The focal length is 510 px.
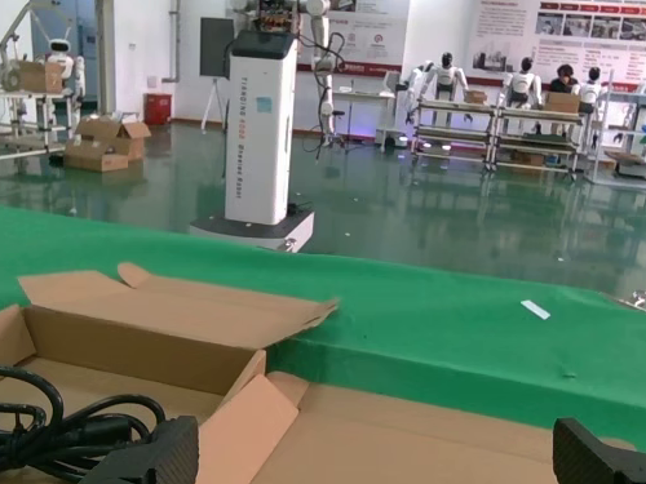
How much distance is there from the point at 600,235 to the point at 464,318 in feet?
11.991

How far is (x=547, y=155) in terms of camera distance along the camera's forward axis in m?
5.724

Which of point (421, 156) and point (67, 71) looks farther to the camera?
point (421, 156)

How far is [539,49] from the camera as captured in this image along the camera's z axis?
5.931m

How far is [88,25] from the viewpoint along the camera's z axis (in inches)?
235.83

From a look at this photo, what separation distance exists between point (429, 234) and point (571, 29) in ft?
13.058

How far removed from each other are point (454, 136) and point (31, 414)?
19.641ft

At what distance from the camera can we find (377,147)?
251.77 inches

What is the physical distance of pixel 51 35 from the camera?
5504 mm

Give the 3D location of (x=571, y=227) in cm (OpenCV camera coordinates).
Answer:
(194.2, -11.1, 388.2)

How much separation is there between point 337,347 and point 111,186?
4168 millimetres

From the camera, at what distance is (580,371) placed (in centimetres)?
53.2

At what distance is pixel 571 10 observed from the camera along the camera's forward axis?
18.741 ft

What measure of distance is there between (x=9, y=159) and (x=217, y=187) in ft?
7.099

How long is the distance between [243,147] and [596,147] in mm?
4615

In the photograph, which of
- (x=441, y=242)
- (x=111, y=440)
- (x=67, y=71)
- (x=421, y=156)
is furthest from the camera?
(x=421, y=156)

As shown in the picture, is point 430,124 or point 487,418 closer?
point 487,418

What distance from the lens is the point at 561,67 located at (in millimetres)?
5789

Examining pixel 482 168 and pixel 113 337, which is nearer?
pixel 113 337

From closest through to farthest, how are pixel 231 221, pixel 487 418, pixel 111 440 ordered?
1. pixel 111 440
2. pixel 487 418
3. pixel 231 221

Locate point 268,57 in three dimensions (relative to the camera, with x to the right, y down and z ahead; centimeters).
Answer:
(-26.0, -87.7, 237.1)

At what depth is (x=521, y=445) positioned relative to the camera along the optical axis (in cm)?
42.2

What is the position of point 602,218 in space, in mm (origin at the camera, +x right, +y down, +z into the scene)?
(2355, -195, 4166)
